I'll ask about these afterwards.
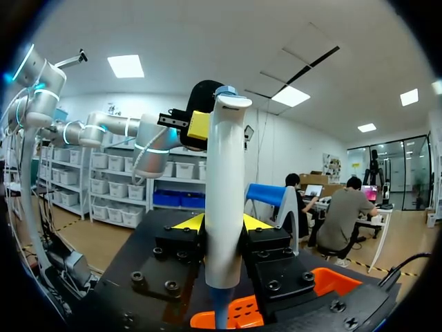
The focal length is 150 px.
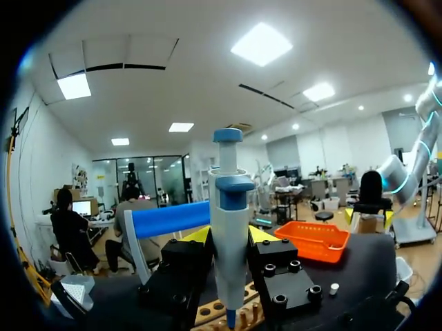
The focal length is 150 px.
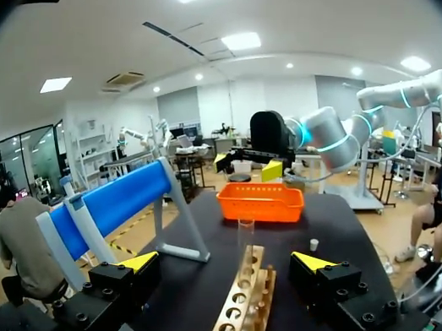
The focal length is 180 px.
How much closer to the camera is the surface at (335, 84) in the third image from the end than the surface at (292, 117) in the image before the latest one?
6.4 feet

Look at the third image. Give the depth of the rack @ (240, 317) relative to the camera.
approximately 0.6 feet

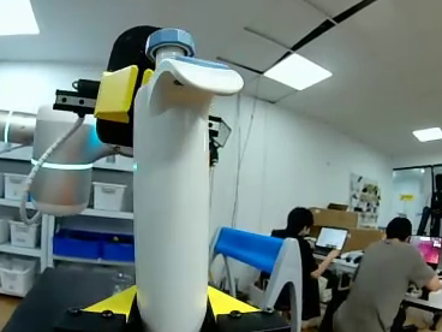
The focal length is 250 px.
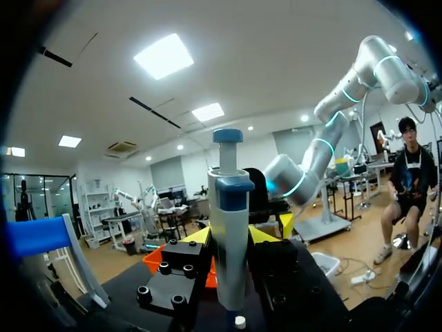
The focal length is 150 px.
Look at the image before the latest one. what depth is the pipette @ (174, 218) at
approximately 0.3 feet

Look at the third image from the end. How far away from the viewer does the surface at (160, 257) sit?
approximately 1.4 feet

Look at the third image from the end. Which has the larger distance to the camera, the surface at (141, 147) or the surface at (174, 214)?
the surface at (141, 147)

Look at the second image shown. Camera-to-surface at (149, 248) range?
approximately 3.6 feet

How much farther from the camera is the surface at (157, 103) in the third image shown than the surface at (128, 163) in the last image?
5.5 feet

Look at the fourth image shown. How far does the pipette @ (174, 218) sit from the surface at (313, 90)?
approximately 11.2 feet

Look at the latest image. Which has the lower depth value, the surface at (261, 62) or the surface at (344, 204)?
the surface at (261, 62)

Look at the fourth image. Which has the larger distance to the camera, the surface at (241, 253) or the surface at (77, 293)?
the surface at (77, 293)

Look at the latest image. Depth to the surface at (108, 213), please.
approximately 11.2 feet

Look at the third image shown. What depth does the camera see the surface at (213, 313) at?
approximately 0.8 feet

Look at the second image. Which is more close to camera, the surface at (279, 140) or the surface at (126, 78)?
the surface at (126, 78)

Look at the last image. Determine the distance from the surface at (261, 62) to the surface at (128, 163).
approximately 17.1 feet

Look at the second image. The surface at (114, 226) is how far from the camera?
approximately 3.7 feet

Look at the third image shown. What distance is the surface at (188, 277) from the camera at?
approximately 1.2 feet

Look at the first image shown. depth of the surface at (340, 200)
approximately 3.6 feet

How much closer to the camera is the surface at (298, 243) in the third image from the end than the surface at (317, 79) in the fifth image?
5.4 feet

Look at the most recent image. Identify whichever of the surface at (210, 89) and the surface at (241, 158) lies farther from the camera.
the surface at (241, 158)

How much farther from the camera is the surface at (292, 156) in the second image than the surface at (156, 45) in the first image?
14.0 feet

